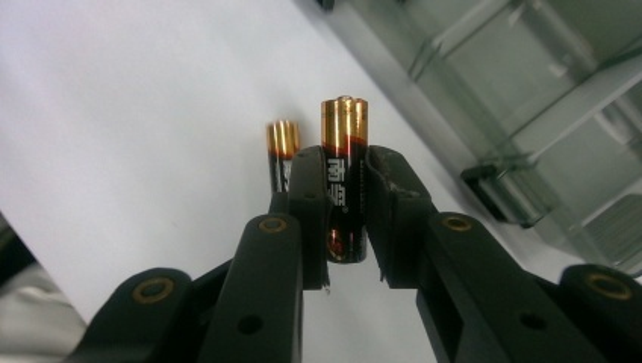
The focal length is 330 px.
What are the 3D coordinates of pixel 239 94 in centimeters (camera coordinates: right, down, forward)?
(-3.8, -4.1, 15.4)

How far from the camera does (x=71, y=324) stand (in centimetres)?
17.0

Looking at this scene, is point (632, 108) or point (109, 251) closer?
point (632, 108)

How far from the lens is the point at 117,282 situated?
163 mm

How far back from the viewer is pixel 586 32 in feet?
0.434

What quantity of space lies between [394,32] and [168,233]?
0.138 m

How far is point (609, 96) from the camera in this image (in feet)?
0.344

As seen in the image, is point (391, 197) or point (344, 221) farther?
point (344, 221)

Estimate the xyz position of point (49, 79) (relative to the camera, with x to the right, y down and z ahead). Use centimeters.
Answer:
(-13.5, -5.1, 16.2)

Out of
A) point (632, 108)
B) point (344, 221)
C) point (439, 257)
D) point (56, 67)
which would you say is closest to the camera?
point (439, 257)

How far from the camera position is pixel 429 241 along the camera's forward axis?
0.242 feet

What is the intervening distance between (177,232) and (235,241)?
1.14 inches

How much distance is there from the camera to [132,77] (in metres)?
0.159

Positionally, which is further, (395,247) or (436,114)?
(436,114)

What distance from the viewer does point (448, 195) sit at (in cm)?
14.7

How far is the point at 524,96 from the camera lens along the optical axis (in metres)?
0.143

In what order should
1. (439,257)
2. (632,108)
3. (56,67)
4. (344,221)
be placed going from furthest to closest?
(56,67)
(632,108)
(344,221)
(439,257)

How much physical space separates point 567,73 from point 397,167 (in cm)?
10.6

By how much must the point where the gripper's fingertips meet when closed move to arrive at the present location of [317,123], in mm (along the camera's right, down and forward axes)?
(-10, -33, 39)

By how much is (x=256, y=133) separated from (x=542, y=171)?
129 mm

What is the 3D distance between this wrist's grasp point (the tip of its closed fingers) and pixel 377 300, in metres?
0.065

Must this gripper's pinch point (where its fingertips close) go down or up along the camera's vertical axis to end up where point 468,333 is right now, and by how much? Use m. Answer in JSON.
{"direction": "down", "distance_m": 0.020}

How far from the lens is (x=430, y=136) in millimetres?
147

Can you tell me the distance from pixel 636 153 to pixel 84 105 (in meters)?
0.254

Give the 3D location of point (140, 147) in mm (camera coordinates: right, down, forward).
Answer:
(-88, -16, 159)

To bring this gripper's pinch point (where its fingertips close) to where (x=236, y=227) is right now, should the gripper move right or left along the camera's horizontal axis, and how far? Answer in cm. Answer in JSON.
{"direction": "left", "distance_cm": 4.8}
